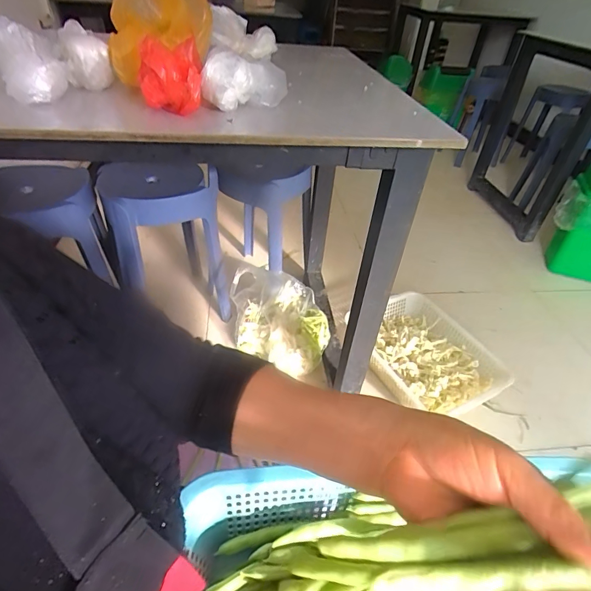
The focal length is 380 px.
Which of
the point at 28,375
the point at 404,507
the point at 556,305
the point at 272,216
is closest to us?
the point at 28,375

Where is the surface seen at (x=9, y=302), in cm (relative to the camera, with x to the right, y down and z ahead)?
(-12.9, 0.3, 17.1)

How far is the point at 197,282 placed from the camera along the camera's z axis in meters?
1.31

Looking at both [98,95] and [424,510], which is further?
[98,95]

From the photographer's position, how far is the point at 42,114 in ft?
1.48

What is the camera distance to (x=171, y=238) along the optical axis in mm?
1479

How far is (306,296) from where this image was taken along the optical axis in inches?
45.51

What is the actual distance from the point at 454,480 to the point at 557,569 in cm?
5.4

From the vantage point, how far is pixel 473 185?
1966mm

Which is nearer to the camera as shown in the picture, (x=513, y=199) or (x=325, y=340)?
(x=325, y=340)

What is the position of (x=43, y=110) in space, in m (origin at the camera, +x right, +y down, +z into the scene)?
(-0.298, -0.219, 0.448)

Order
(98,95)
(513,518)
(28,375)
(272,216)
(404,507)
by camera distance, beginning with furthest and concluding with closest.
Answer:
(272,216) → (98,95) → (404,507) → (513,518) → (28,375)

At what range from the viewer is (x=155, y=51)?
0.40 m

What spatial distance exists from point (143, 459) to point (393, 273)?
19.72 inches

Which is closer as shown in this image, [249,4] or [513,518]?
[513,518]

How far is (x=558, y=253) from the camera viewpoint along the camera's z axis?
4.801 ft

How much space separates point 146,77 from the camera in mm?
421

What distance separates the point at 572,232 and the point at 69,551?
1.71 metres

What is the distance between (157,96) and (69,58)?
14.4 centimetres

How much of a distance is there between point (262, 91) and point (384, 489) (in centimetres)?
45.1

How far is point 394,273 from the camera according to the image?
0.65 metres

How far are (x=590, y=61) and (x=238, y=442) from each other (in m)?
2.55

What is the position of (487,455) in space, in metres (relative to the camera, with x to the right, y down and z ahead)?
(0.104, 0.086, 0.203)
